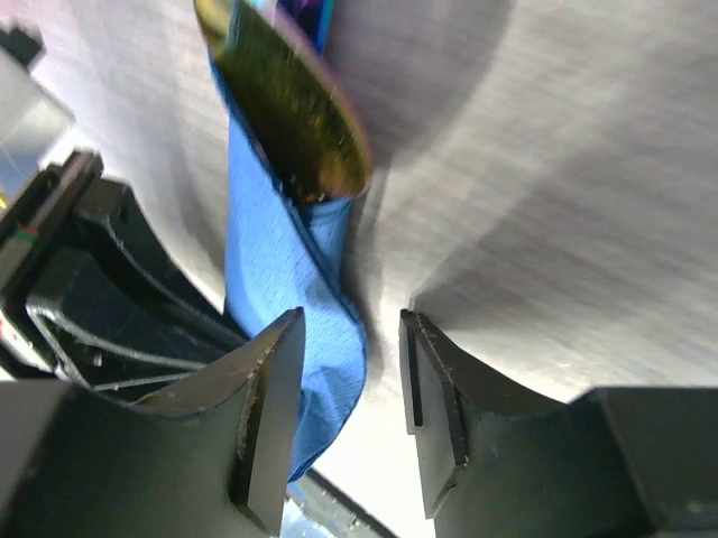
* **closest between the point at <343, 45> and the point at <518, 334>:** The point at <343, 45>
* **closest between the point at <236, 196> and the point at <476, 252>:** The point at <476, 252>
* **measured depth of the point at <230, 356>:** 10 centimeters
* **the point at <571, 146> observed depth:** 9 centimeters
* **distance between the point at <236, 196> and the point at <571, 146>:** 10 centimeters
